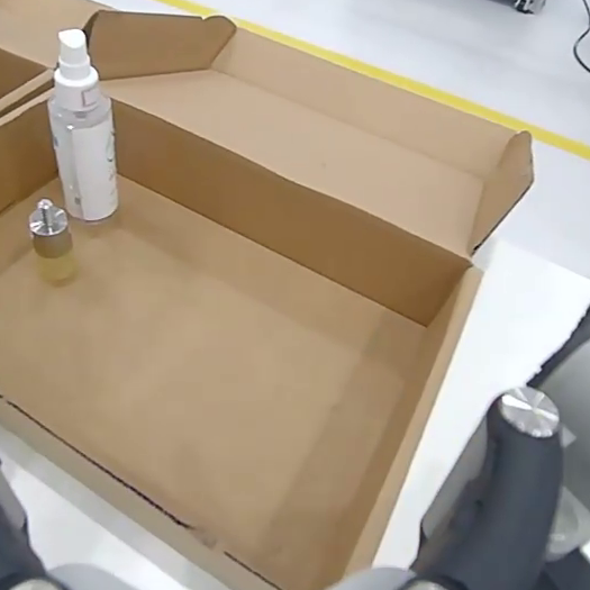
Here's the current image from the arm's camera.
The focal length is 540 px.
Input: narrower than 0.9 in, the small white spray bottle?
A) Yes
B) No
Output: B)
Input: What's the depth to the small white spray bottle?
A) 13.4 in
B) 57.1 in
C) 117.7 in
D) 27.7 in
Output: A)
